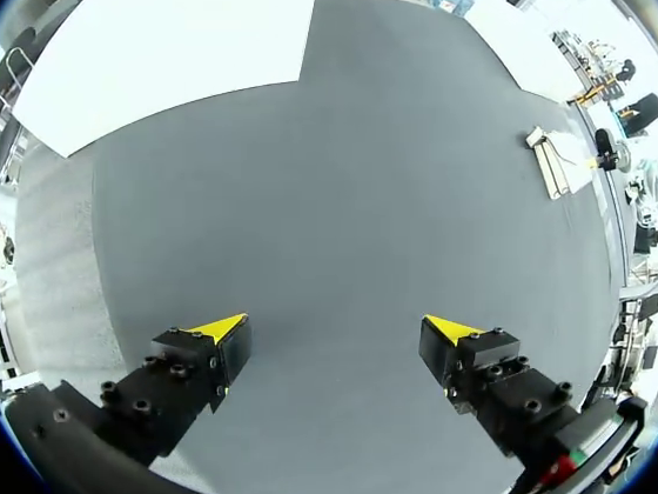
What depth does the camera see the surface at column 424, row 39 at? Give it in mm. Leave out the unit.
345
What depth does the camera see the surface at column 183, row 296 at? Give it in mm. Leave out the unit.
218
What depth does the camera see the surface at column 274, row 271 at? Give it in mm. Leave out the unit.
240
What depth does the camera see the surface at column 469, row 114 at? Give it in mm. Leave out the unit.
329
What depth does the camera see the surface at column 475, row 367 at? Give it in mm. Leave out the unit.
62
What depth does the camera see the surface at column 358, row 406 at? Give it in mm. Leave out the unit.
238
